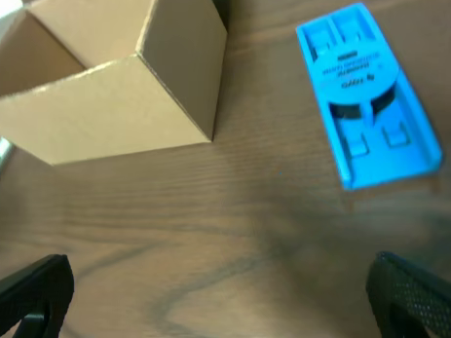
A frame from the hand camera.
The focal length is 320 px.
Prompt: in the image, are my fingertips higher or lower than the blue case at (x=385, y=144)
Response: lower

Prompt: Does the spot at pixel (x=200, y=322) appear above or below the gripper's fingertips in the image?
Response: below

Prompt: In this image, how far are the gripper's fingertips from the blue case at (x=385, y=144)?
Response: 147 mm

